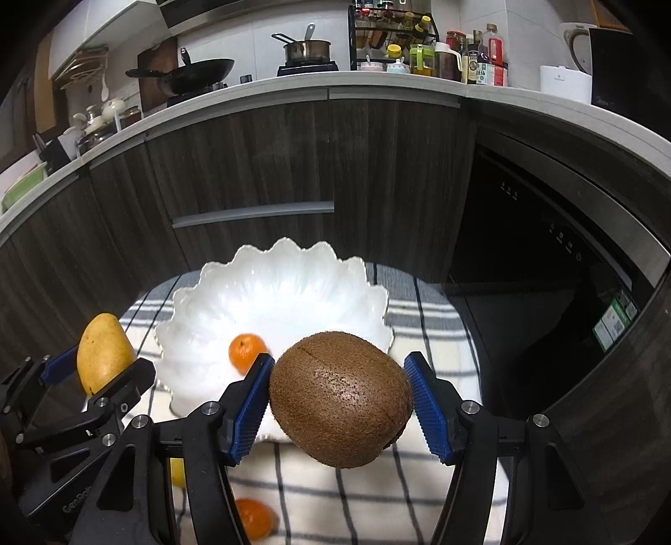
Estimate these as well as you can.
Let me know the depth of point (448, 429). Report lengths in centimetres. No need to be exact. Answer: 7 cm
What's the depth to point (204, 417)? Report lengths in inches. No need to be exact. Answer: 3 in
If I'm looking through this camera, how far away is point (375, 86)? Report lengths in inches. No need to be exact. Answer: 20 in
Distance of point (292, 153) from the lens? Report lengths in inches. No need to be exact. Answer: 25 in
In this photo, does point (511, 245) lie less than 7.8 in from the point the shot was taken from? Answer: no
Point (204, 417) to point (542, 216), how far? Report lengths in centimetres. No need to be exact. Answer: 54 cm
